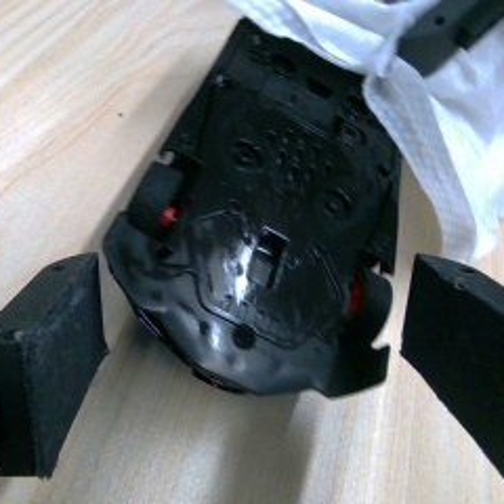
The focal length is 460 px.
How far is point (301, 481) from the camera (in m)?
0.11
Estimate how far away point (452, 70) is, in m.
0.15
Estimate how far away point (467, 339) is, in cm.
7.9
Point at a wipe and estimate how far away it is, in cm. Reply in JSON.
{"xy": [442, 112], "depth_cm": 14.3}
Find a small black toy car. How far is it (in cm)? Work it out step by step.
Location: (248, 238)
Edges: (162, 153), (389, 296)
Apparent size = sqrt((389 - 162)^2 + (296 - 153)^2) = 268 px
True size ≈ 5.7 cm
Distance = focal length * true size / apparent size = 460 * 5.7 / 268 = 9.8 cm
